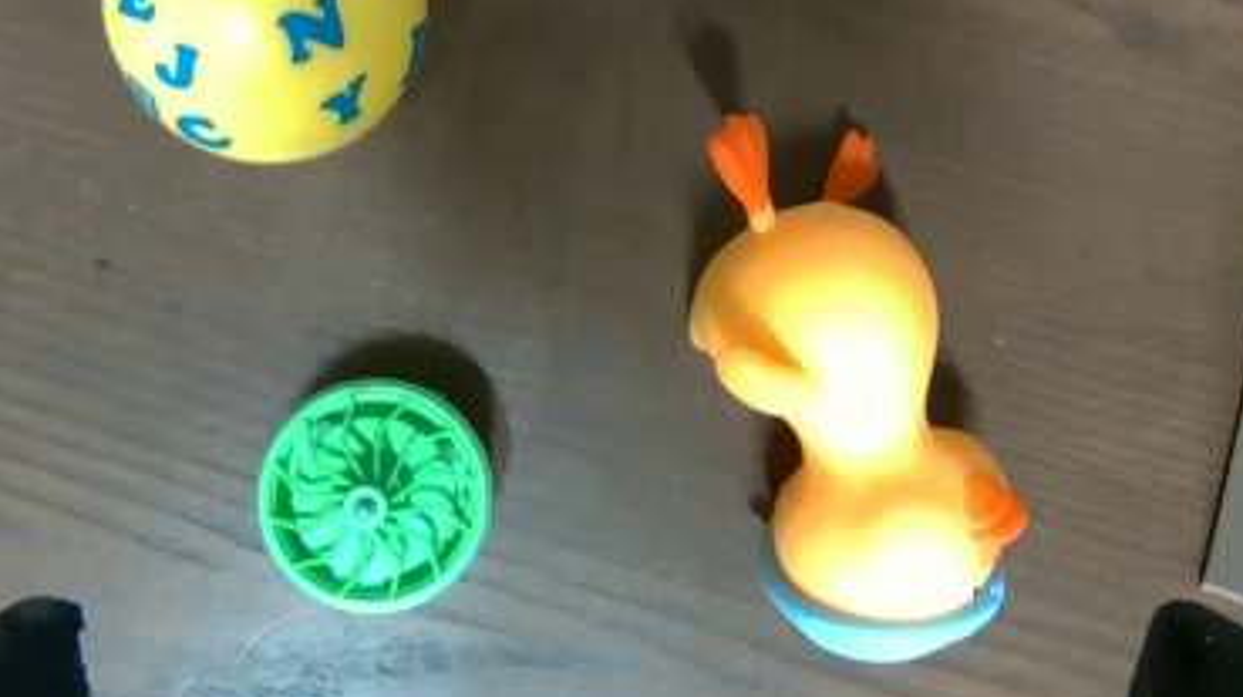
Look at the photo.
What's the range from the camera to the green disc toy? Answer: 24.0 cm
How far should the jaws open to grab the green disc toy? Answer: 5.0 cm
